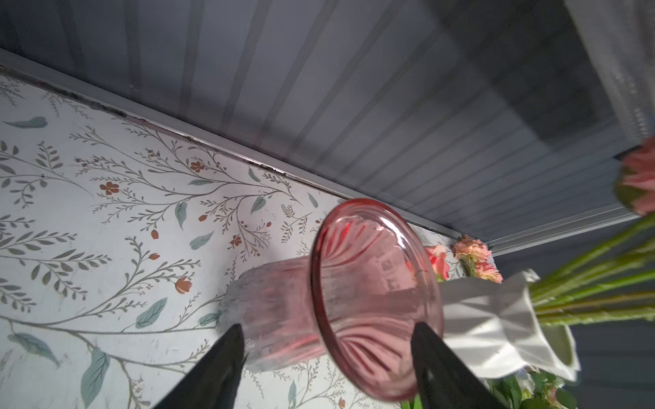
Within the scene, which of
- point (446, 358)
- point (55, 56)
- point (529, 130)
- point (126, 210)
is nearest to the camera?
point (446, 358)

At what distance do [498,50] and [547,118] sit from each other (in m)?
0.166

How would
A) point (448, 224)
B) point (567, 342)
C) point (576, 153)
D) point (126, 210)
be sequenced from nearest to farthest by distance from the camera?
point (567, 342) → point (126, 210) → point (576, 153) → point (448, 224)

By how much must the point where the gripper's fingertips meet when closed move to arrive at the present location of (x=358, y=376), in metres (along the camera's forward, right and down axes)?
(0.007, 0.014, 0.020)

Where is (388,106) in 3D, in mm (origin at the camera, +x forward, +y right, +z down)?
(337, 88, -135)

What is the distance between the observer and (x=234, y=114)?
34.6cm

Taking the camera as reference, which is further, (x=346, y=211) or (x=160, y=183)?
(x=160, y=183)

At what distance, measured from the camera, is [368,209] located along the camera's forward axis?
147mm

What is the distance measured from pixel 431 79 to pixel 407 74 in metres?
0.035

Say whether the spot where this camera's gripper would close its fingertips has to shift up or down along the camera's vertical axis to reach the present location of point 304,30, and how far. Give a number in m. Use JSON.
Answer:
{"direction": "up", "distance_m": 0.231}

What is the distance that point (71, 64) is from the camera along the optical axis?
0.281 m

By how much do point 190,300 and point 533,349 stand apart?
1.018 ft

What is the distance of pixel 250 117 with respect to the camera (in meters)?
0.349

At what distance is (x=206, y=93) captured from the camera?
1.038ft

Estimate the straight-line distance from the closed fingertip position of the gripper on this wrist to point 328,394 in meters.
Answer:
0.266

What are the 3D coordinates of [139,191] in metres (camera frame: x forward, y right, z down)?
(0.265, -0.219, -0.014)

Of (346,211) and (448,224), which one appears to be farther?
(448,224)

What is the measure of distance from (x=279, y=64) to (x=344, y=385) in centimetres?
40.1

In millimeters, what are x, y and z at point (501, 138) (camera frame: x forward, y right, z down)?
(389, 295, -105)

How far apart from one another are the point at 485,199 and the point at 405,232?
512 mm

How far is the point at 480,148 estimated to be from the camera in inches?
16.04

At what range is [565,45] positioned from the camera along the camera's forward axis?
0.266 metres

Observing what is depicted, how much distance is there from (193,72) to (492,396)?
1.235 feet

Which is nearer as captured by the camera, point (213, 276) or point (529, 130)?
point (213, 276)

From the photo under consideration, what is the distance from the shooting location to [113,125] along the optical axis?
0.907 ft

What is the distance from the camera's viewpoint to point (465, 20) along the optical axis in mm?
246

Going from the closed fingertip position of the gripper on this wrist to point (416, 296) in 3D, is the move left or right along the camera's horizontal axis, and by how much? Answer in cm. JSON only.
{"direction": "right", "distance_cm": 5.9}
